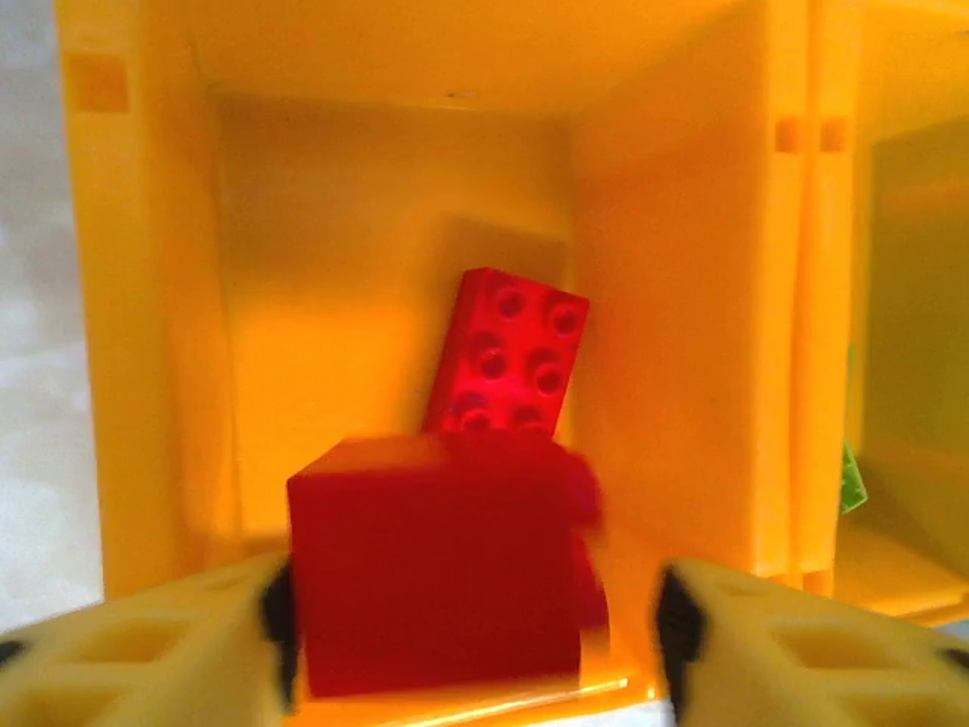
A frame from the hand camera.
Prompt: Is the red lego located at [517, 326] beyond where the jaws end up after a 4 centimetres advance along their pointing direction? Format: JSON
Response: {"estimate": true}

